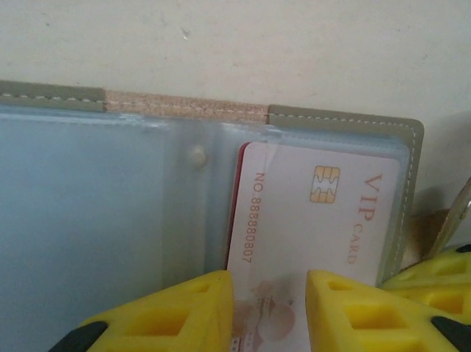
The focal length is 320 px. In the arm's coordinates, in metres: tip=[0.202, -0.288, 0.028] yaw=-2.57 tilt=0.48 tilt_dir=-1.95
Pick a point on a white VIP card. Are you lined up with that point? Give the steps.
White VIP card: at (329, 208)
Going straight down, the gripper lands at: (262, 277)
Error right in the picture: about 0.020 m
Error up in the picture: about 0.020 m
Picture right, in the arm's axes = (cos(yaw), sin(yaw)) = (cos(-2.57), sin(-2.57)) = (-0.841, -0.541)
Picture up, in the arm's axes = (-sin(yaw), cos(yaw)) = (0.541, -0.841)
Move = error right * picture right + error up * picture up = 0.020 * (-0.841, -0.541) + 0.020 * (0.541, -0.841) = (-0.006, -0.028) m
Goal = tip + move = (0.202, -0.288) + (-0.006, -0.028) = (0.196, -0.316) m
Distance to move = sqrt((-0.006)^2 + (-0.028)^2) = 0.029 m
Lined up (within 0.02 m)? 0.029 >= 0.02, so no
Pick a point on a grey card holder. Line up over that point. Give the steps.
Grey card holder: at (346, 115)
Going straight down, the gripper lands at: (262, 277)
Error right in the picture: about 0.031 m
Error up in the picture: about 0.049 m
Picture right, in the arm's axes = (cos(yaw), sin(yaw)) = (cos(-2.57), sin(-2.57)) = (-0.841, -0.541)
Picture up, in the arm's axes = (-sin(yaw), cos(yaw)) = (0.541, -0.841)
Move = error right * picture right + error up * picture up = 0.031 * (-0.841, -0.541) + 0.049 * (0.541, -0.841) = (0.000, -0.058) m
Goal = tip + move = (0.202, -0.288) + (0.000, -0.058) = (0.202, -0.346) m
Distance to move = sqrt(0.000^2 + (-0.058)^2) = 0.058 m
Lined up to begin with (within 0.02 m)? 0.058 >= 0.02, so no
